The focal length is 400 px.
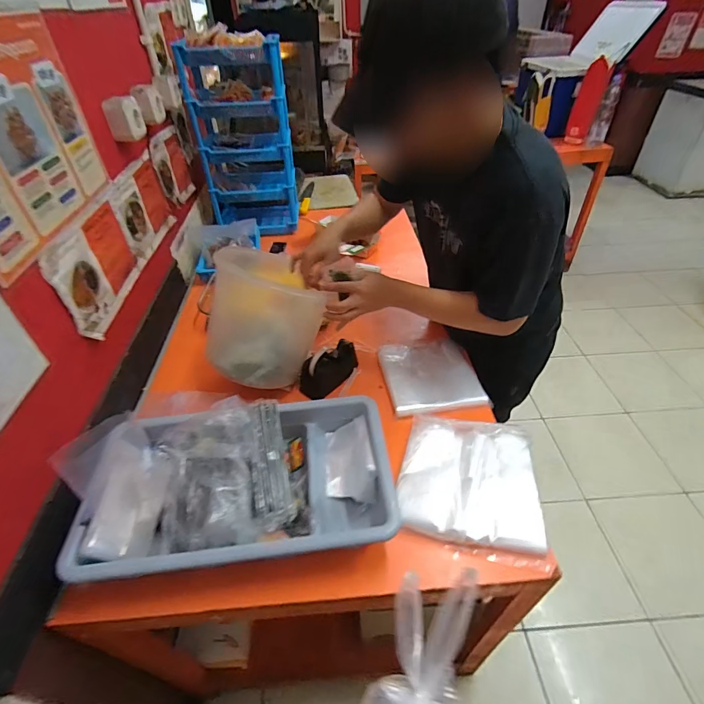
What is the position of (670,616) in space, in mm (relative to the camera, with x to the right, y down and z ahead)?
(1110, 924, 1382)

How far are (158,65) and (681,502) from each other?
7.991 ft

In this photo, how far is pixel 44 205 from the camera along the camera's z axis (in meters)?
0.68

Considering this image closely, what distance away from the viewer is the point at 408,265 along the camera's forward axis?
57.27 inches

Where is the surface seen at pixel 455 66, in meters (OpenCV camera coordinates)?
(0.164, -0.451, 0.625)

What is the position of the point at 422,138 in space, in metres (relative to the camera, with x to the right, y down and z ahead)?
(0.135, -0.409, 0.758)

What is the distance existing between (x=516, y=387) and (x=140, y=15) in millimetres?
1442

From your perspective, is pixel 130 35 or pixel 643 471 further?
pixel 643 471

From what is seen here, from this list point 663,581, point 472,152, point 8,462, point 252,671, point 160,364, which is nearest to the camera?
point 8,462

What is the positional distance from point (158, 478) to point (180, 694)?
914 mm

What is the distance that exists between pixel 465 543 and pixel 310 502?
26.7 cm

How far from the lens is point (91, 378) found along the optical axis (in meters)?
0.78

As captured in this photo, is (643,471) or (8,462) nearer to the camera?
(8,462)

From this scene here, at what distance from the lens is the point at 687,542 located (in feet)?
4.95

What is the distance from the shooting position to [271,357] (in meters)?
0.87

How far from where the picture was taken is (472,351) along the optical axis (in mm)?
1025

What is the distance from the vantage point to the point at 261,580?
651 millimetres

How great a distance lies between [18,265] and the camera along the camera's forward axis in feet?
2.02

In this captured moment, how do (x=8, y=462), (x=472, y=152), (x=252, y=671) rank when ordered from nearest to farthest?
(x=8, y=462)
(x=472, y=152)
(x=252, y=671)

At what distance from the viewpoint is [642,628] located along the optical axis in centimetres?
128.2

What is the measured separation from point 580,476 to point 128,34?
7.048 feet

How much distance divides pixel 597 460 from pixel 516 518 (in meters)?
1.27

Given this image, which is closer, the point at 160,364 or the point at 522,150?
the point at 522,150
